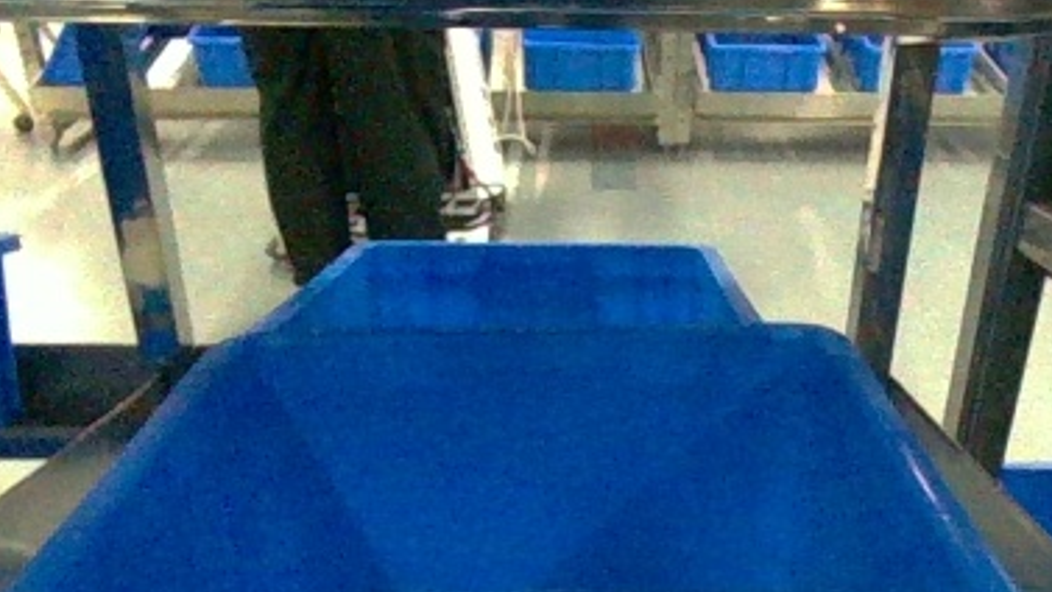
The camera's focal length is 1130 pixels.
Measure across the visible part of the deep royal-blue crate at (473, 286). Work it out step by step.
True size ~ 32.7 cm
Endpoints: (308, 286), (735, 286)
Size in pixels = 735 - 308 = 427 px
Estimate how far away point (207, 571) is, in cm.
50.1
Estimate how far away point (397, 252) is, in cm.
102.5
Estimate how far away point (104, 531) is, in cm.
40.4
